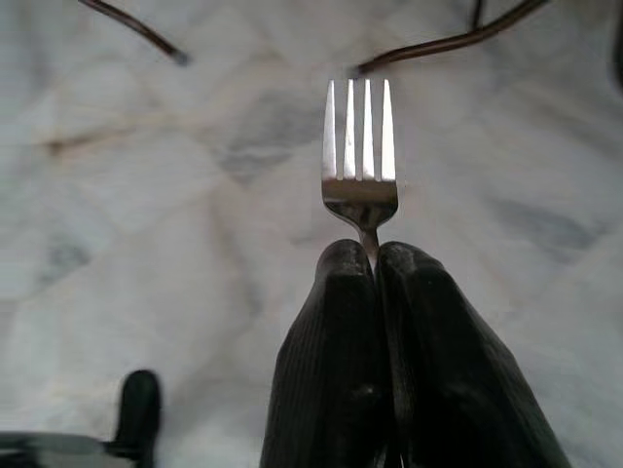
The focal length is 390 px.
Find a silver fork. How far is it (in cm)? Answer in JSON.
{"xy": [364, 200], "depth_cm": 11.7}
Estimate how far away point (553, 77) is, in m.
0.830
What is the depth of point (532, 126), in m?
0.814
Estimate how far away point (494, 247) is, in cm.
76.3
